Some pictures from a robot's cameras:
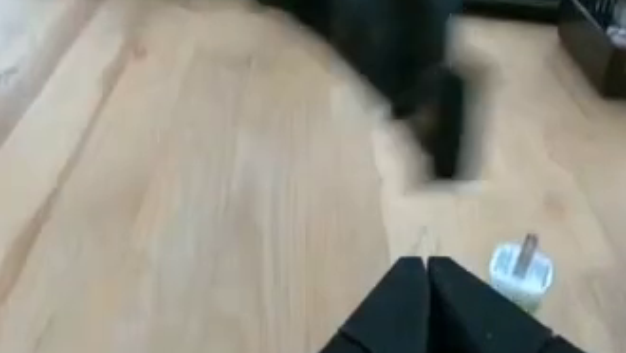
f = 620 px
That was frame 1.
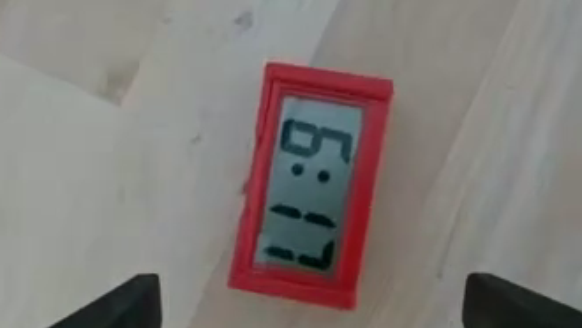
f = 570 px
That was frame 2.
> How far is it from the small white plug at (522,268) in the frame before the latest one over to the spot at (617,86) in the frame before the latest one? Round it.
I get 30 centimetres.
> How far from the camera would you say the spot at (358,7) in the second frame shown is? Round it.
Around 17 centimetres.
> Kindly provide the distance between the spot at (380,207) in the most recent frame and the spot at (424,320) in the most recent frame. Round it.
3 centimetres or so.
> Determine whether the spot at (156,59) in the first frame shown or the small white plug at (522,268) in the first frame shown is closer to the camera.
The small white plug at (522,268) in the first frame shown, it seems.
